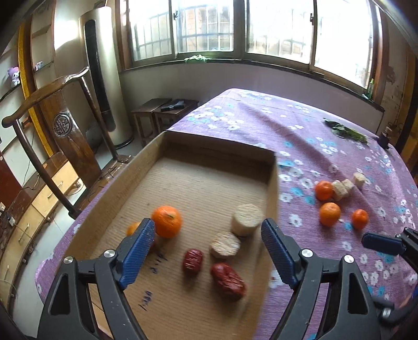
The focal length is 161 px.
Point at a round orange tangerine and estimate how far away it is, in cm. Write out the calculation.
Pixel: (166, 221)
Edges: (162, 205), (173, 238)
Size in pixels = sqrt((173 - 162)**2 + (238 - 205)**2) = 35 px
True size ~ 3.8 cm
Depth = focal length * true size / size in pixels = 161 * 3.8 / 35 = 17.5 cm
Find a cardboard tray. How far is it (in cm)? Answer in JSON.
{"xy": [272, 193], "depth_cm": 20.9}
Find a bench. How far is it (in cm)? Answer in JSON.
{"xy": [261, 125], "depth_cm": 39.4}
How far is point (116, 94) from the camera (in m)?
1.38
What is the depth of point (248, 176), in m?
0.26
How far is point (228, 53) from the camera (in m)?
1.12
